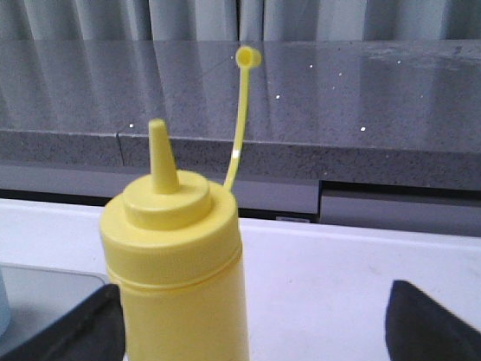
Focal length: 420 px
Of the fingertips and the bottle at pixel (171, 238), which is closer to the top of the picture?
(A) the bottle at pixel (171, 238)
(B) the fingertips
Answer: A
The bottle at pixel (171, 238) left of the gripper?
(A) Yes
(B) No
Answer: A
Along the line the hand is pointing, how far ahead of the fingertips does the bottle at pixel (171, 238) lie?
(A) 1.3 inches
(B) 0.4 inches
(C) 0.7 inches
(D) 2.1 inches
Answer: D
